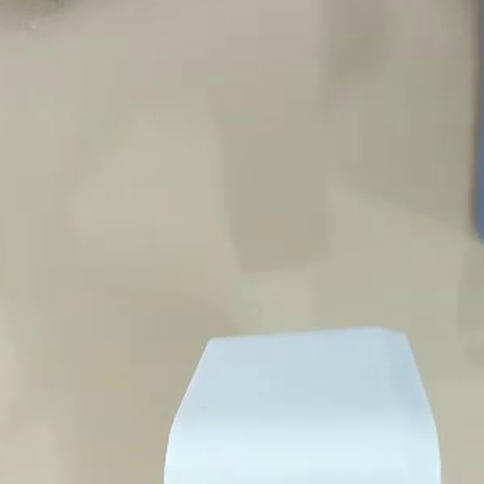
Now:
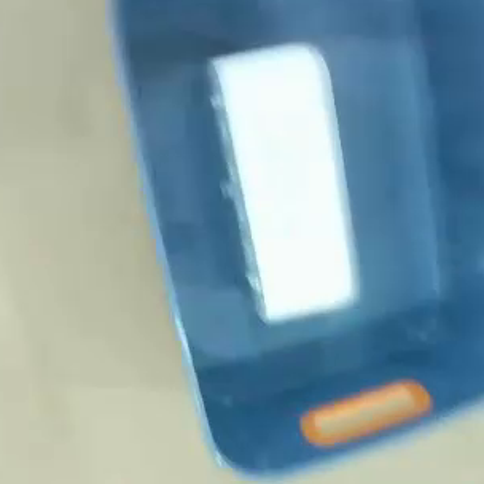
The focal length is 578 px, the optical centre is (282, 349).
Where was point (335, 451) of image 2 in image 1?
out of view
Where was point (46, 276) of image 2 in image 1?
[364, 65]
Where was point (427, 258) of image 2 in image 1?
out of view
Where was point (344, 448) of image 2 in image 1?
out of view
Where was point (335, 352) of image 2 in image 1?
out of view
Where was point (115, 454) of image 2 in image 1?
[369, 275]
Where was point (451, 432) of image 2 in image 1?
out of view
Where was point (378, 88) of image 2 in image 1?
out of view
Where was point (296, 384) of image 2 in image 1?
out of view
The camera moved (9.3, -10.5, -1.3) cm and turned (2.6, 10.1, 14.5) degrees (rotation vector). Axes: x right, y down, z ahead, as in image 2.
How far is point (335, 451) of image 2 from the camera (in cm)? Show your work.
Match in image 1: out of view, so can't triangulate
Depth ≈ 31.6 cm
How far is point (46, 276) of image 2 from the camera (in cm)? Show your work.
Match in image 1: (364, 65)
Lens distortion: too large to triangulate
Depth ≈ 32.1 cm
